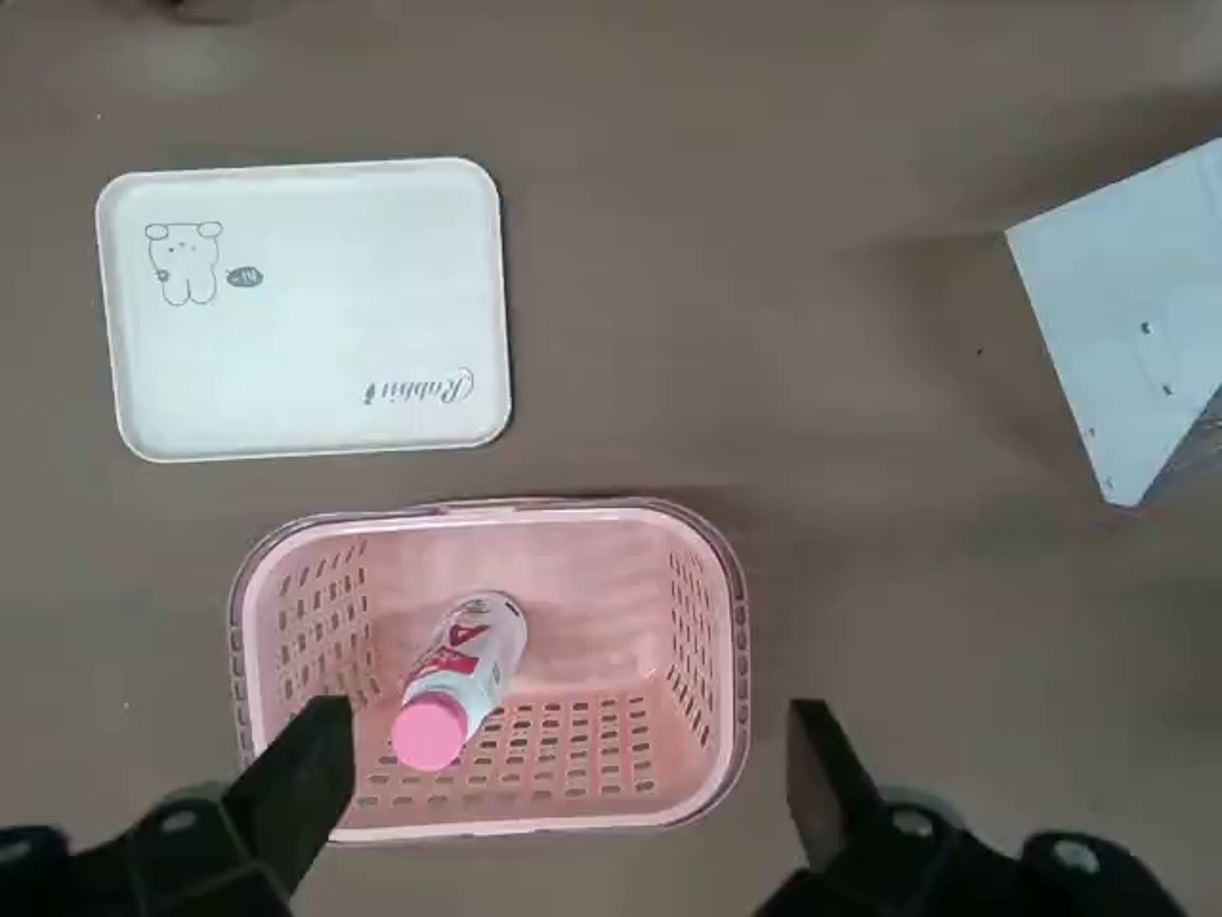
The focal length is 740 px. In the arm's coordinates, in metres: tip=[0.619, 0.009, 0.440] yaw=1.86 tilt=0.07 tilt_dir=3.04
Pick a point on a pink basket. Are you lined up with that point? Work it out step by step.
Pink basket: at (621, 725)
Where the gripper would land: (597, 500)
Offset right in the picture ≈ 0.017 m
Offset up in the picture ≈ -0.161 m
Picture right, in the arm's axes = (cos(yaw), sin(yaw)) = (cos(1.86), sin(1.86)) = (-0.285, 0.958)
Picture up, in the arm's axes = (-sin(yaw), cos(yaw)) = (-0.958, -0.285)
Move = offset right × picture right + offset up × picture up = 0.017 × (-0.285, 0.958) + (-0.161) × (-0.958, -0.285) = (0.149, 0.062) m
Target = tip + move = (0.619, 0.009) + (0.149, 0.062) = (0.768, 0.071) m
Distance to move = √(0.149² + 0.062²) = 0.161 m
Lined up (within 0.02 m)? 0.161 ≥ 0.02, so no
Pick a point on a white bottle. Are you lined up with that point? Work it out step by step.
White bottle: at (464, 669)
Where the gripper would land: (597, 500)
Offset right in the picture ≈ -0.078 m
Offset up in the picture ≈ -0.084 m
Picture right, in the arm's axes = (cos(yaw), sin(yaw)) = (cos(1.86), sin(1.86)) = (-0.285, 0.958)
Picture up, in the arm's axes = (-sin(yaw), cos(yaw)) = (-0.958, -0.285)
Move = offset right × picture right + offset up × picture up = -0.078 × (-0.285, 0.958) + (-0.084) × (-0.958, -0.285) = (0.103, -0.051) m
Target = tip + move = (0.619, 0.009) + (0.103, -0.051) = (0.722, -0.042) m
Distance to move = √(0.103² + (-0.051)²) = 0.115 m
Lined up (within 0.02 m)? 0.115 ≥ 0.02, so no
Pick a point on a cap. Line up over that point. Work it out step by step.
Cap: at (430, 725)
Where the gripper would land: (597, 500)
Offset right in the picture ≈ -0.088 m
Offset up in the picture ≈ -0.100 m
Picture right, in the arm's axes = (cos(yaw), sin(yaw)) = (cos(1.86), sin(1.86)) = (-0.285, 0.958)
Picture up, in the arm's axes = (-sin(yaw), cos(yaw)) = (-0.958, -0.285)
Move = offset right × picture right + offset up × picture up = -0.088 × (-0.285, 0.958) + (-0.100) × (-0.958, -0.285) = (0.121, -0.056) m
Target = tip + move = (0.619, 0.009) + (0.121, -0.056) = (0.740, -0.047) m
Distance to move = √(0.121² + (-0.056)²) = 0.133 m
Already lined up (within 0.02 m)? 0.133 ≥ 0.02, so no
